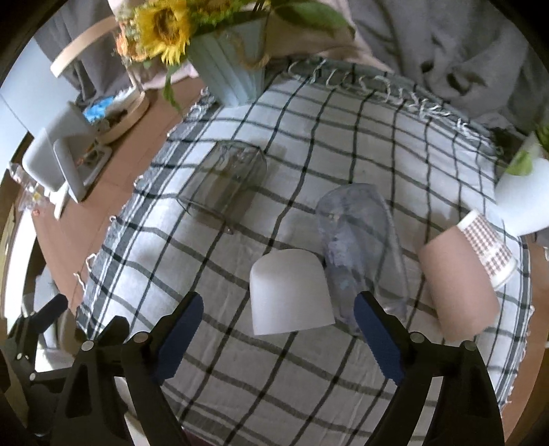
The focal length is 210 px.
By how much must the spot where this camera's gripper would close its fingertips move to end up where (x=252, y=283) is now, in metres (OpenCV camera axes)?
(-0.022, 0.003, 0.043)

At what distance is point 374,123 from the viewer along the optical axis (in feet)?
0.907

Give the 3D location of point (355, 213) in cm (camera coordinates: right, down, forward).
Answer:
(6.1, -1.8, 15.7)

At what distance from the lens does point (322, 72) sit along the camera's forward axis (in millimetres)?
307

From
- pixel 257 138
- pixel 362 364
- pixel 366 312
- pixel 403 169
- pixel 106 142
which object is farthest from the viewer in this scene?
pixel 106 142

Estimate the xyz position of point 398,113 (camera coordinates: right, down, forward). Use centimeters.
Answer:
(21.3, -21.8, 28.2)

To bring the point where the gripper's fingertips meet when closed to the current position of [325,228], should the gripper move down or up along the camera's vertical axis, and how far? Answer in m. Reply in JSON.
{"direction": "up", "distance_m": 0.043}

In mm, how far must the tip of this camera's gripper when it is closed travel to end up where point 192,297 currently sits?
55

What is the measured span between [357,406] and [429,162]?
1.096ft

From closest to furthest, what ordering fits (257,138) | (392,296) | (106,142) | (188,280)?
(392,296) → (188,280) → (257,138) → (106,142)

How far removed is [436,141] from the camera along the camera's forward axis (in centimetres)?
25.8

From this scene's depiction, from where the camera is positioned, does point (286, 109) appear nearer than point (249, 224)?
No

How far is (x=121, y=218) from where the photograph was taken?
0.262 m

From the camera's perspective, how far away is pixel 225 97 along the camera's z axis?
0.992ft

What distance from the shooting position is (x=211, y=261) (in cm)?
22.5

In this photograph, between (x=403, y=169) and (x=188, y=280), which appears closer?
(x=188, y=280)

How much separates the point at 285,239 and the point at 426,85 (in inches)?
15.24

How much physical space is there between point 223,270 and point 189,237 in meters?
0.061

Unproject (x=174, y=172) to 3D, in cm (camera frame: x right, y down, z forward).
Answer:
(-15.2, -9.4, 27.6)

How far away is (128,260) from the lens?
23.6cm

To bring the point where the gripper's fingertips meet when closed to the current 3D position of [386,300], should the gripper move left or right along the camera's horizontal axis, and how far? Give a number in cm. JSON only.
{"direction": "right", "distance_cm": 8.1}

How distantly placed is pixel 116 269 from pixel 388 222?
0.333 m

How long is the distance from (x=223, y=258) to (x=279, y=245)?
0.062m

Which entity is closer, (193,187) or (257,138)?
(193,187)

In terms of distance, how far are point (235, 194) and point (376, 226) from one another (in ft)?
0.544

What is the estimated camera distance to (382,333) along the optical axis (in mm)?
74

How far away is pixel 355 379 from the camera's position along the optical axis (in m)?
0.167
